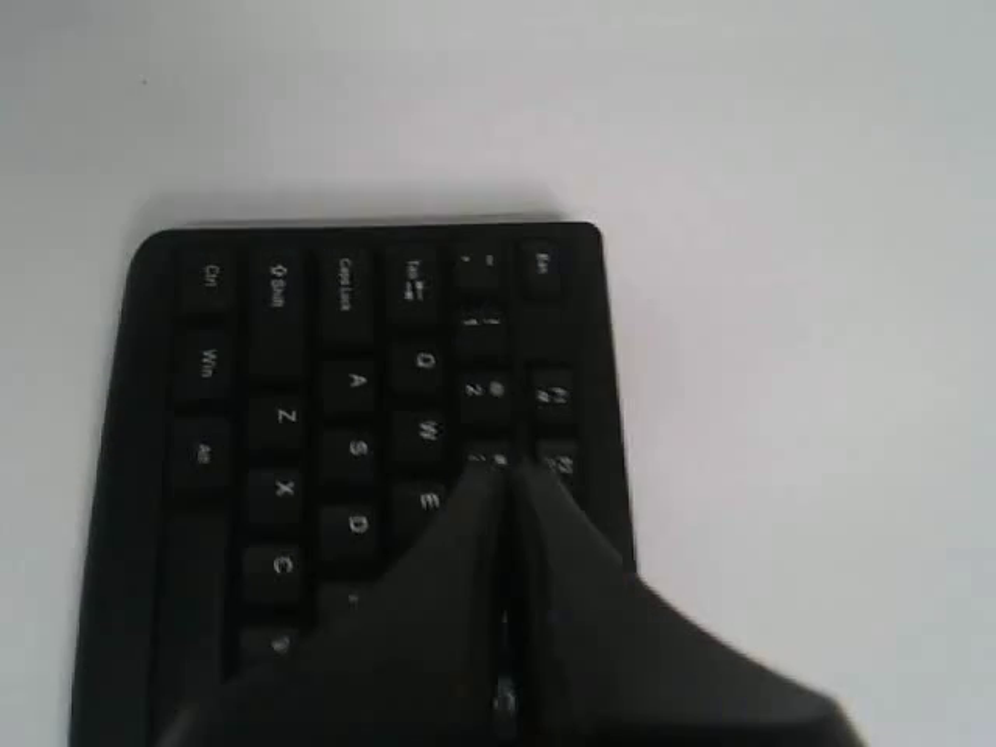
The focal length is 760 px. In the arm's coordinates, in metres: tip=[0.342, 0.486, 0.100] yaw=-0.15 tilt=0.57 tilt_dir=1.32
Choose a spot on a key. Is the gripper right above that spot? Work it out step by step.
Key: pixel (271, 567)
Spot straight below the gripper: (469, 533)
Offset right in the image ≈ -0.051 m
Offset up in the image ≈ -0.008 m
Image right, in the arm's axes = (cos(yaw), sin(yaw)) = (cos(-0.15), sin(-0.15)) = (0.989, -0.149)
Image up, in the arm's axes = (-sin(yaw), cos(yaw)) = (0.149, 0.989)
Move = offset right × image right + offset up × image up = -0.051 × (0.989, -0.149) + (-0.008) × (0.149, 0.989) = (-0.052, 0.000) m
Target = tip + move = (0.342, 0.486) + (-0.052, 0.000) = (0.290, 0.486) m
Length of the move = √((-0.052)² + 0.000²) = 0.052 m
Lined up (within 0.02 m)? 0.052 ≥ 0.02, so no
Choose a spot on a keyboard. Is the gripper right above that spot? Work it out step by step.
Keyboard: pixel (313, 377)
Spot straight below the gripper: (469, 533)
Offset right in the image ≈ -0.045 m
Offset up in the image ≈ 0.042 m
Image right, in the arm's axes = (cos(yaw), sin(yaw)) = (cos(-0.15), sin(-0.15)) = (0.989, -0.149)
Image up, in the arm's axes = (-sin(yaw), cos(yaw)) = (0.149, 0.989)
Move = offset right × image right + offset up × image up = -0.045 × (0.989, -0.149) + 0.042 × (0.149, 0.989) = (-0.038, 0.048) m
Target = tip + move = (0.342, 0.486) + (-0.038, 0.048) = (0.304, 0.534) m
Length of the move = √((-0.038)² + 0.048²) = 0.061 m
Lined up (within 0.02 m)? 0.061 ≥ 0.02, so no
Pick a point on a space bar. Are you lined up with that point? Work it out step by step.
Space bar: pixel (189, 665)
Spot straight below the gripper: (469, 533)
Offset right in the image ≈ -0.069 m
Offset up in the image ≈ -0.032 m
Image right, in the arm's axes = (cos(yaw), sin(yaw)) = (cos(-0.15), sin(-0.15)) = (0.989, -0.149)
Image up, in the arm's axes = (-sin(yaw), cos(yaw)) = (0.149, 0.989)
Move = offset right × image right + offset up × image up = -0.069 × (0.989, -0.149) + (-0.032) × (0.149, 0.989) = (-0.073, -0.021) m
Target = tip + move = (0.342, 0.486) + (-0.073, -0.021) = (0.269, 0.465) m
Length of the move = √((-0.073)² + (-0.021)²) = 0.076 m
Lined up (within 0.02 m)? 0.076 ≥ 0.02, so no
